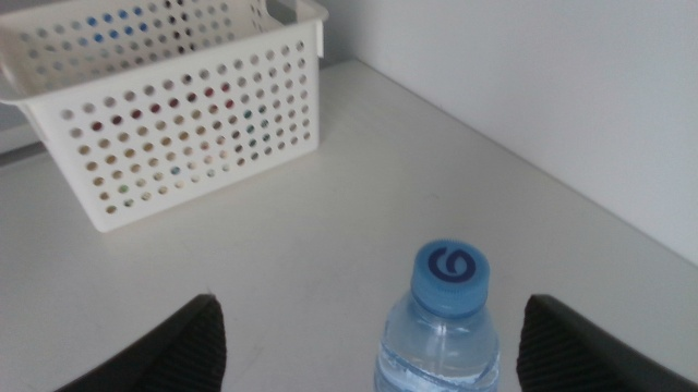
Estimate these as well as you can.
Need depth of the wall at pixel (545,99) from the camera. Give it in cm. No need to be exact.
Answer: roughly 49 cm
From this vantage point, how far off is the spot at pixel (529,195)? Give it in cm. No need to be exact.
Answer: roughly 50 cm
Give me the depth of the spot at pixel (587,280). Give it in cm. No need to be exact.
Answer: roughly 41 cm
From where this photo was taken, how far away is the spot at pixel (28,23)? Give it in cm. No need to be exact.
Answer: roughly 46 cm
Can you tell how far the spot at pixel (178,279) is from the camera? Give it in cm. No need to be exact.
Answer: roughly 42 cm
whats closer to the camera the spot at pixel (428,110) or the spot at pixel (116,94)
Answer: the spot at pixel (116,94)
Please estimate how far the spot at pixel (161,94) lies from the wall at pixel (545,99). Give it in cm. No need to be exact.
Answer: roughly 36 cm
